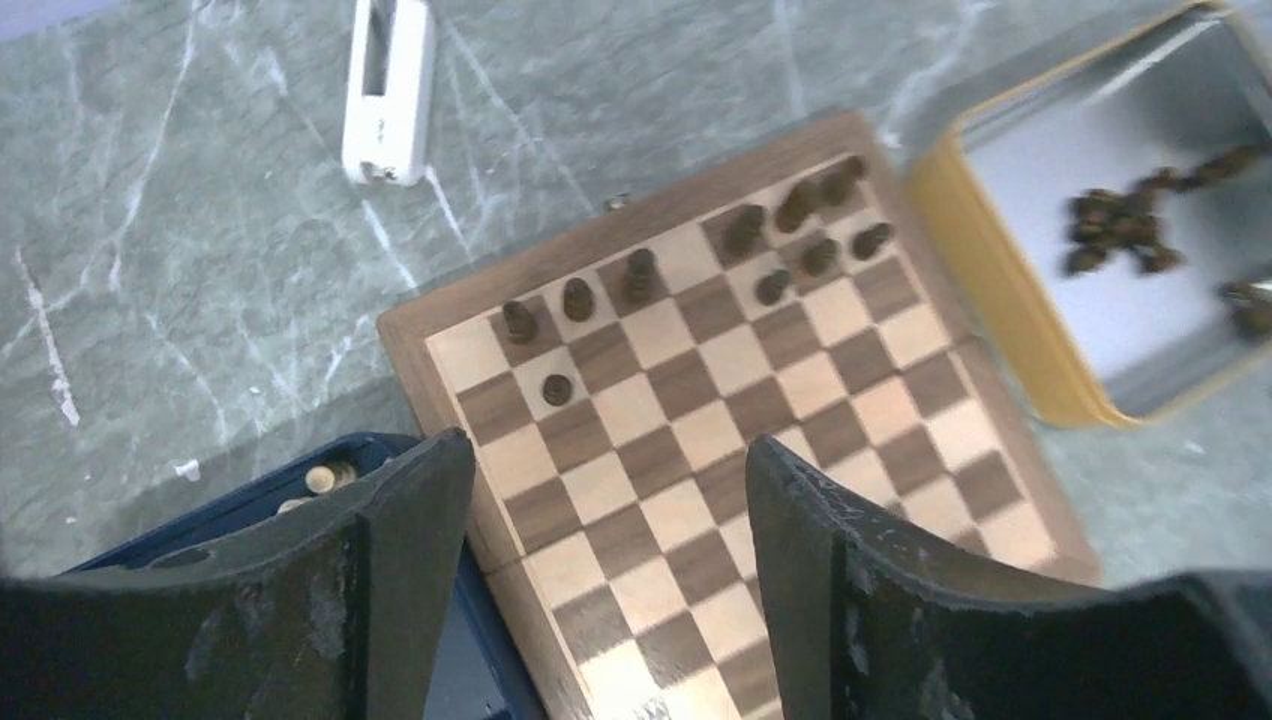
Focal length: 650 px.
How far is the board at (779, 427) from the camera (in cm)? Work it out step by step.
Physical size: about 28.6 cm
Edge pixels: (480, 559), (980, 340)
Apparent size = sqrt((980 - 480)^2 + (559 - 340)^2) = 546 px
Distance from the camera = focal length * physical size / apparent size = 650 * 28.6 / 546 = 34.0 cm
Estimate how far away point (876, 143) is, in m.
0.36
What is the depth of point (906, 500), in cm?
33.5
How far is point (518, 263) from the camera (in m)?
0.34
